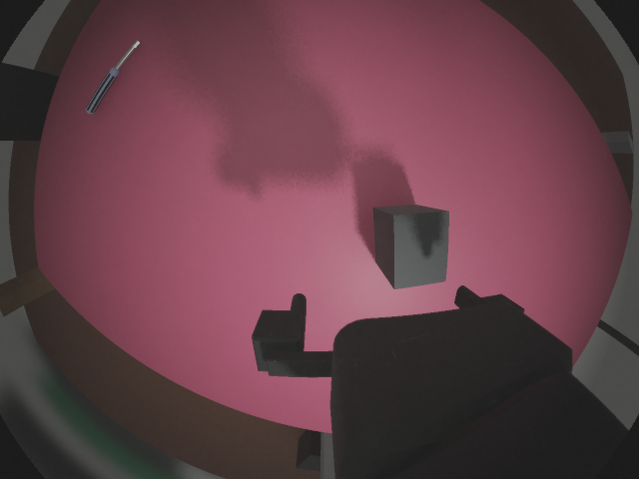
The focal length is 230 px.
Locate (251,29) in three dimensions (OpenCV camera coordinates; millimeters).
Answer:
(-75, -229, 163)

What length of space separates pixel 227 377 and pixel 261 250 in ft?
0.662

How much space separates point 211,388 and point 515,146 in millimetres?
537

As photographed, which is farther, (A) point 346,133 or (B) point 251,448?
(B) point 251,448

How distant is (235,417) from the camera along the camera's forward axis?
1.382m

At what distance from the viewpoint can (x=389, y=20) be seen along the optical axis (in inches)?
6.23

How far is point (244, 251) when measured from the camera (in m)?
0.218

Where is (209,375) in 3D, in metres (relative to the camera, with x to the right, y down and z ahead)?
(-0.160, 0.198, 0.261)

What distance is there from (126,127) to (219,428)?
2399mm

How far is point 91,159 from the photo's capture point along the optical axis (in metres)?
0.192

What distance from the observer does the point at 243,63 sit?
17.4 centimetres

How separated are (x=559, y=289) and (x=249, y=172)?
51.2 cm

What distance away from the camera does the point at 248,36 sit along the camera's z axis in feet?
0.543

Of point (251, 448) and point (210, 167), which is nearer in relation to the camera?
point (210, 167)

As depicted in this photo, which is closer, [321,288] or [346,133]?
[346,133]

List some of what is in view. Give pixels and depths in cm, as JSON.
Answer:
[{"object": "block", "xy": [411, 244], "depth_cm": 14.9}]

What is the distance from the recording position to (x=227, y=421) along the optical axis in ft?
4.616

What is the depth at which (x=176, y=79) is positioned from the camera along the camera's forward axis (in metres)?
0.175
